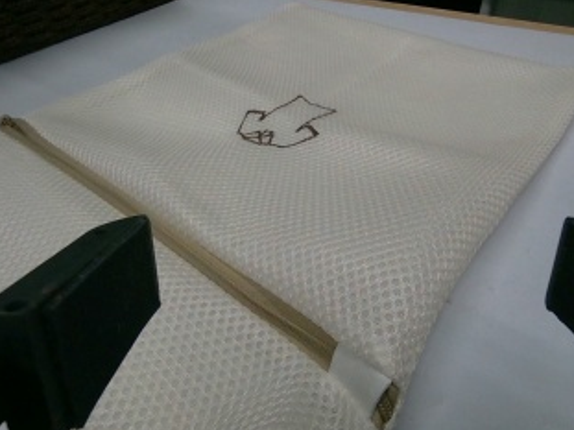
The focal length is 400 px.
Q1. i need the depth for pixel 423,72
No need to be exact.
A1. 0.31 meters

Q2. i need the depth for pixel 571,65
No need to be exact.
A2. 0.32 meters

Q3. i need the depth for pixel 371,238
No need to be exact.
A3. 0.18 meters

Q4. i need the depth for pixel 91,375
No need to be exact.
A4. 0.07 meters

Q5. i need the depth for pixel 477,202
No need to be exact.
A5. 0.20 meters

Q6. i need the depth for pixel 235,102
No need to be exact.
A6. 0.29 meters

